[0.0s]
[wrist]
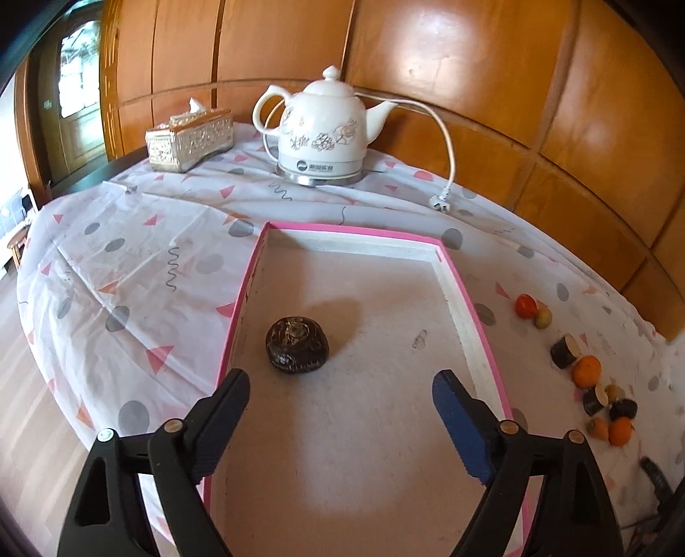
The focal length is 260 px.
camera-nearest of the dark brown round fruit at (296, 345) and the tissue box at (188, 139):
dark brown round fruit
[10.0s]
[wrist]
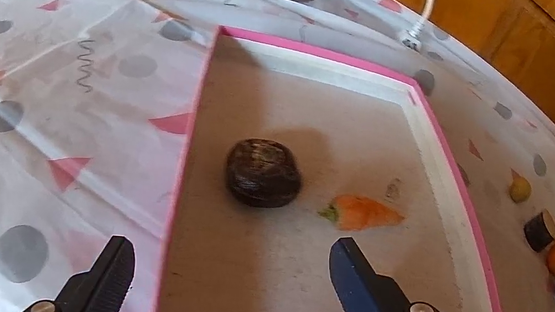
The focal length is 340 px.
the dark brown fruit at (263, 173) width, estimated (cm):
4.1
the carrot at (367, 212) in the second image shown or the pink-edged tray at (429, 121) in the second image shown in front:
carrot
